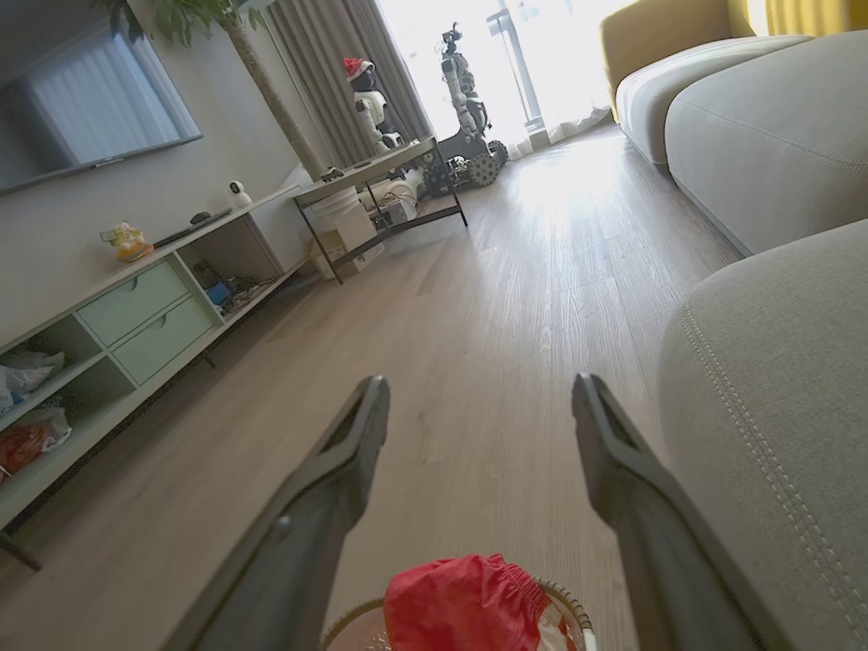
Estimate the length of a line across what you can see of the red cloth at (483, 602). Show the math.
True span ~ 16.7 cm
Edge pixels: (384, 602), (548, 602)
Apparent span = 548 - 384 = 164 px
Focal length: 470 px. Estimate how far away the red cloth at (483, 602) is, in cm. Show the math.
Distance = focal length * true span / apparent span = 470 * 16.7 / 164 = 47.9 cm
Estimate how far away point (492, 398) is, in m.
1.04
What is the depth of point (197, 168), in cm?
252.5
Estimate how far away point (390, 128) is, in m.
3.71
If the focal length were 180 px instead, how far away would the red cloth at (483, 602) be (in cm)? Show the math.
Distance = focal length * true span / apparent span = 180 * 16.7 / 164 = 18.3 cm
